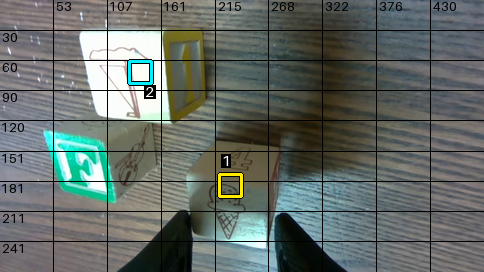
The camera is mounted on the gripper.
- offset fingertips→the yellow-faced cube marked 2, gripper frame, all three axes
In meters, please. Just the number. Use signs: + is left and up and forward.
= [+0.031, +0.057, +0.005]
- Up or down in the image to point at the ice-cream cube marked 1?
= up
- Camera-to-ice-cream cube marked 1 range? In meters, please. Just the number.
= 0.083
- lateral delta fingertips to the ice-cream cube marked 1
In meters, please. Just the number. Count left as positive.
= +0.003
